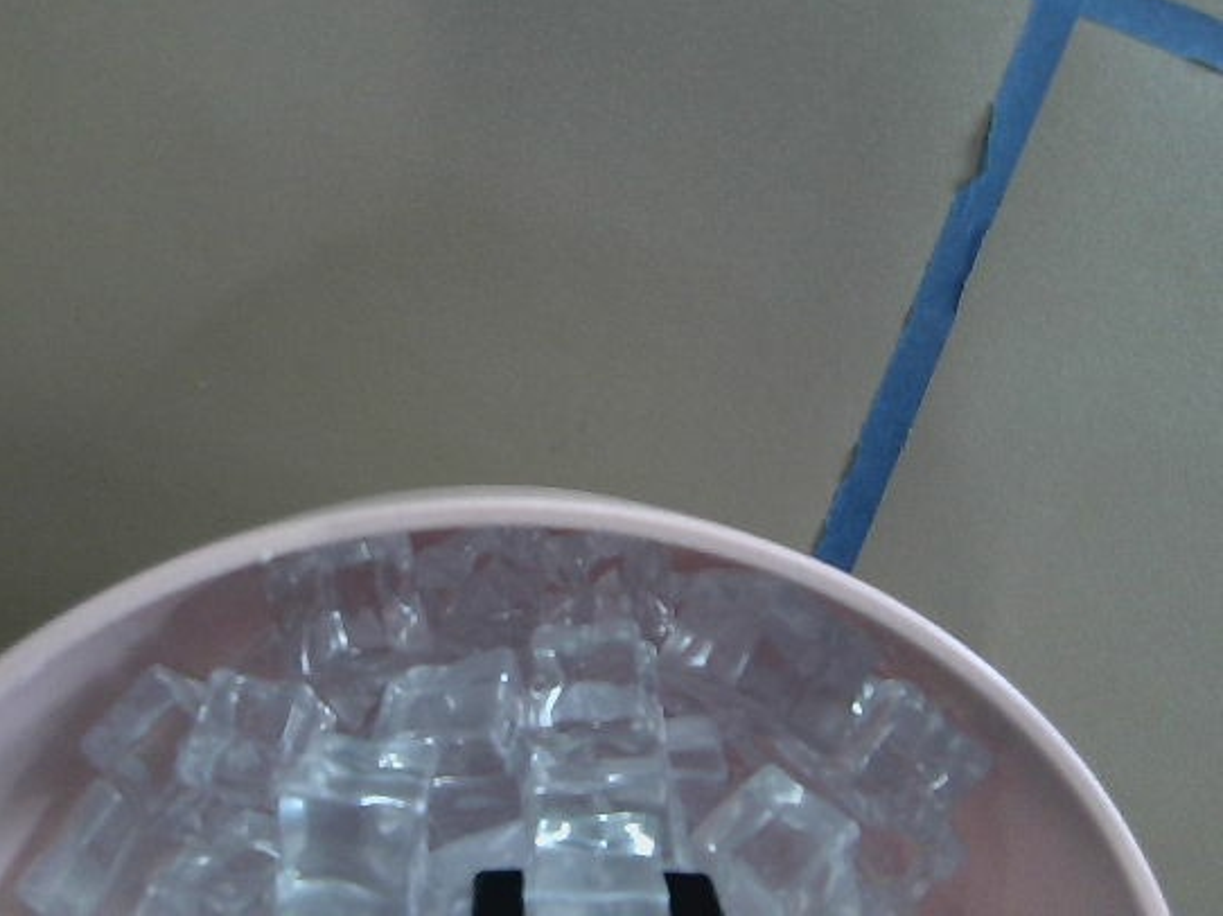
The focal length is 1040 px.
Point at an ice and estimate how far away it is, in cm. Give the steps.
Pixel: (353, 797)
Edge pixels: (281, 822), (425, 828)
Size in pixels = √((425 - 281)² + (828 - 822)²) = 144 px
Physical size ≈ 2.3 cm
Depth = focal length × physical size / size in pixels = 1040 × 2.3 / 144 = 16.6 cm
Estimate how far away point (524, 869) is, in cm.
15.9
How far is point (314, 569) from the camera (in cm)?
18.5
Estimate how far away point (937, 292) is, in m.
0.23
